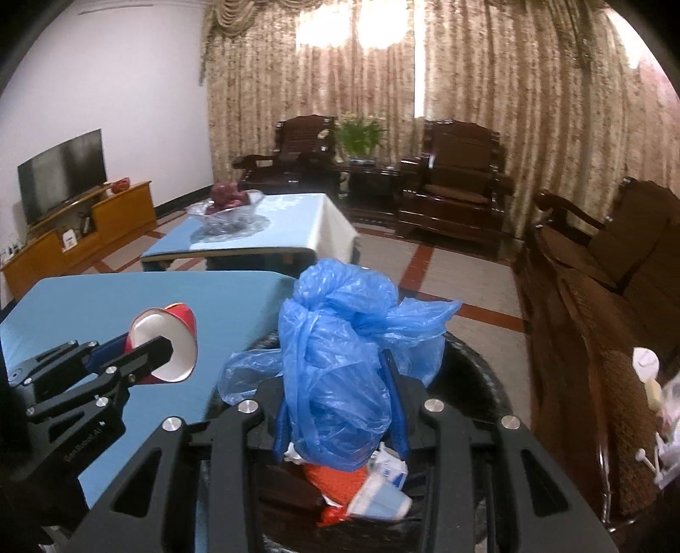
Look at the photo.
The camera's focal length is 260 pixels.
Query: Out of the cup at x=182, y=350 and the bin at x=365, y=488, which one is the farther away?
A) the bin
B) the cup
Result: A)
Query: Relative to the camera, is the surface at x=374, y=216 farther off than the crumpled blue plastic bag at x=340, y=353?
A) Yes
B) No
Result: A)
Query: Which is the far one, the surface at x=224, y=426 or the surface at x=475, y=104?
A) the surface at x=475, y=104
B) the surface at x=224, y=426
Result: A)
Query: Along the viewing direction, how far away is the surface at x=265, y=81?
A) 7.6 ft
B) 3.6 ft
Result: A)
